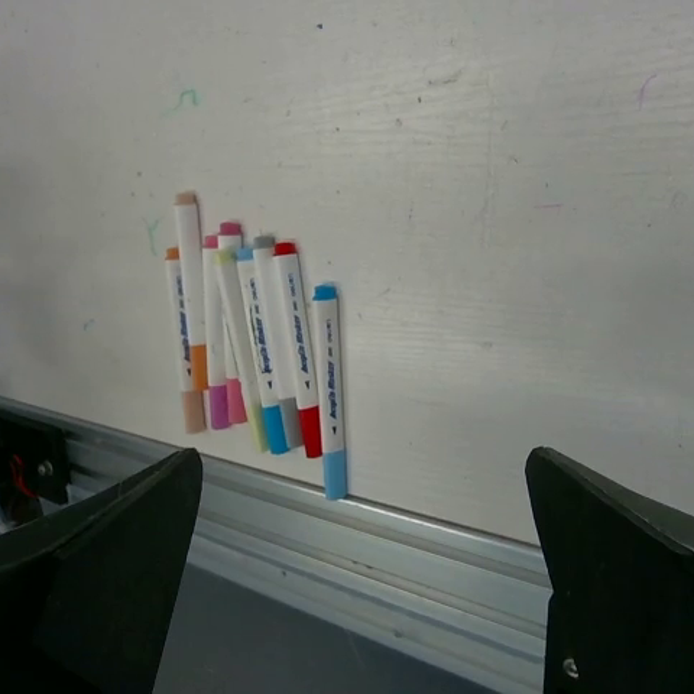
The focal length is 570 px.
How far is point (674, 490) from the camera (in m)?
0.236
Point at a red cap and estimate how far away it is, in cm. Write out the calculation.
Position in the image: (310, 425)
Opposite edges: (308, 409), (315, 457)
Apparent span = sqrt((315 - 308)^2 + (457 - 409)^2) = 49 px
Real span: about 2.9 cm
Depth = focal length * real span / apparent span = 570 * 2.9 / 49 = 33.7 cm
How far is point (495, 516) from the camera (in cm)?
28.4
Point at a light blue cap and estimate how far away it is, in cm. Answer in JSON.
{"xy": [333, 461], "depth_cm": 32.2}
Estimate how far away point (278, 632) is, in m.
0.398
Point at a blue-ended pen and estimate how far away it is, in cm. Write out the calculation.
Position in the image: (326, 295)
Opposite edges: (324, 284), (335, 499)
Apparent span = sqrt((335 - 324)^2 + (499 - 284)^2) = 215 px
Real span: about 12.3 cm
Depth = focal length * real span / apparent span = 570 * 12.3 / 215 = 32.6 cm
